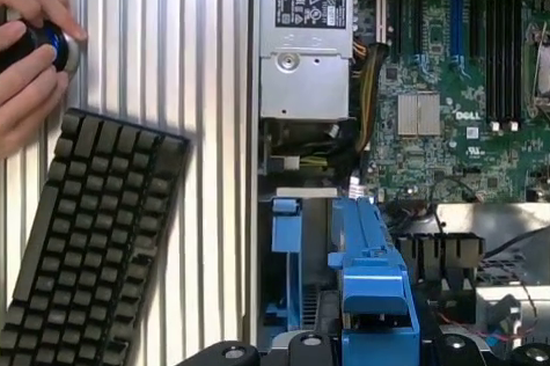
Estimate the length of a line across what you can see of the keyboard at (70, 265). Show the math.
Actual span ≈ 12.2 cm
Edges: (26, 252), (146, 288)
Span in the image = √((146 - 26)² + (288 - 252)²) = 125 px
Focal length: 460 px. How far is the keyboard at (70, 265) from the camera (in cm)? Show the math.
Depth = focal length × actual span / span in the image = 460 × 12.2 / 125 = 44.9 cm
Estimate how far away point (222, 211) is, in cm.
48.9
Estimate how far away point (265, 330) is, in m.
0.364
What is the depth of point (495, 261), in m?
0.480
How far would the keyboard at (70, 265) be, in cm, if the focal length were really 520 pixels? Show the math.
Depth = focal length × actual span / span in the image = 520 × 12.2 / 125 = 50.8 cm
